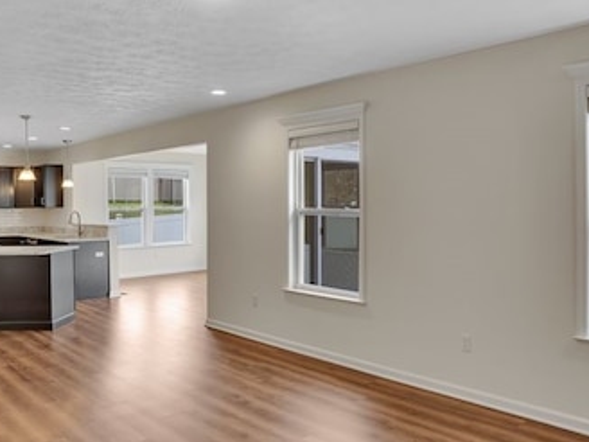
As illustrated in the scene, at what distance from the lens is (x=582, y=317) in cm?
343

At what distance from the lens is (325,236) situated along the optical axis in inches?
217

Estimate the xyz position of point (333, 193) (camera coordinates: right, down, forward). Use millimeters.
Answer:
(377, -269, 5413)

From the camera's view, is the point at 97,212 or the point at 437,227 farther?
the point at 97,212

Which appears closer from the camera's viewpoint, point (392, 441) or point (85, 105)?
point (392, 441)

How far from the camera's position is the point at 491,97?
3.86m

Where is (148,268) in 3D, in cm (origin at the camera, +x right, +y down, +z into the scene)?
(-289, 94, 1143)

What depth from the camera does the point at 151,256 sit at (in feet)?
37.7

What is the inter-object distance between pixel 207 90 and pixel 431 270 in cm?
273

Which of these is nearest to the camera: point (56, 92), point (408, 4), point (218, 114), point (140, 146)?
point (408, 4)

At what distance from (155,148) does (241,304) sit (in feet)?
8.85

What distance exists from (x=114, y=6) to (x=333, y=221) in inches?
115

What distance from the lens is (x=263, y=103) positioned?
231 inches

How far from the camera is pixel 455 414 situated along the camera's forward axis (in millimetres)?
3834

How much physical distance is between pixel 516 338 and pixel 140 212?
8.98m

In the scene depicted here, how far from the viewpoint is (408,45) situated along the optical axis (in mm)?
3867

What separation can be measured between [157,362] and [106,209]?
6368 millimetres

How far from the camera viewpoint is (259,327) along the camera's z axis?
599 cm

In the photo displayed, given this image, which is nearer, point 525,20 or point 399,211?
point 525,20

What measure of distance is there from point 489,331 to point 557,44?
6.42 feet

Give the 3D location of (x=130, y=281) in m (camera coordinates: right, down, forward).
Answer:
(-3.06, 1.12, 10.81)

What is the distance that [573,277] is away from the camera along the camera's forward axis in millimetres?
3472

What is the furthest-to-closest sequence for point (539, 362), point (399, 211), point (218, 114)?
point (218, 114)
point (399, 211)
point (539, 362)
